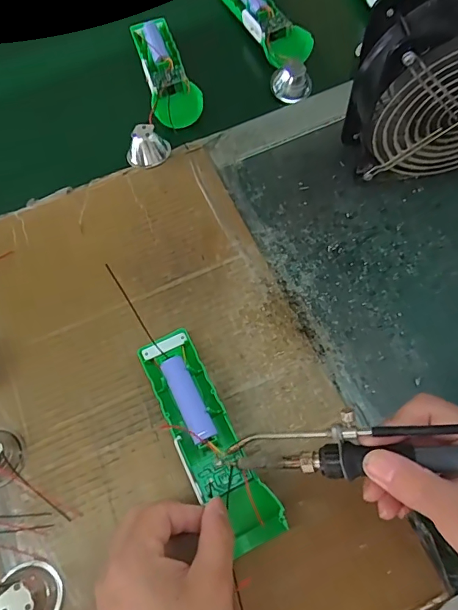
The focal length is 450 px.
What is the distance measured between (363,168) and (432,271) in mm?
107

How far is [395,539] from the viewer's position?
0.30 m

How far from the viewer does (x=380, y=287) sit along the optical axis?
380 millimetres

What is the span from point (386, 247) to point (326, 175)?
0.09 meters

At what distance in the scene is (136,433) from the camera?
0.34 meters

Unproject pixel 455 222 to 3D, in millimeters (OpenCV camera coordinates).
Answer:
(196, -72, 391)

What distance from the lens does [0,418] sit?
13.60 inches

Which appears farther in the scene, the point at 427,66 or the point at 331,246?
the point at 331,246

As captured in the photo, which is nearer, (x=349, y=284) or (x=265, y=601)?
(x=265, y=601)

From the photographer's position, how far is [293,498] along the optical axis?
32.0 cm

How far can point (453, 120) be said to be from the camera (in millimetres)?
340

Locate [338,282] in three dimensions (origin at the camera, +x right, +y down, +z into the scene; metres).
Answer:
(0.093, -0.019, 0.383)

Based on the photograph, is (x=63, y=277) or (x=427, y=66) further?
(x=63, y=277)

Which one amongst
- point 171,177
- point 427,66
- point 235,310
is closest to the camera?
point 427,66

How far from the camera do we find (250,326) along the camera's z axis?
1.201 ft

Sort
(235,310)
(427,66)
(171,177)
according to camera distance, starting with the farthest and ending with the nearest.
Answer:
(171,177) → (235,310) → (427,66)

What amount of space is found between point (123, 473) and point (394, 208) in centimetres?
31.4

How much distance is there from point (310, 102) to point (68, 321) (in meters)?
0.31

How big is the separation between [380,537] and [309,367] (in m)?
0.12

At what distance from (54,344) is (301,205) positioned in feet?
0.81

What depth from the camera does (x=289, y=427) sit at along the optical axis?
336mm

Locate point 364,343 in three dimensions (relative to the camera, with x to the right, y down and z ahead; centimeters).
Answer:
(11.0, 3.1, 36.4)

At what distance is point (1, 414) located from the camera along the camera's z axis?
1.138 feet
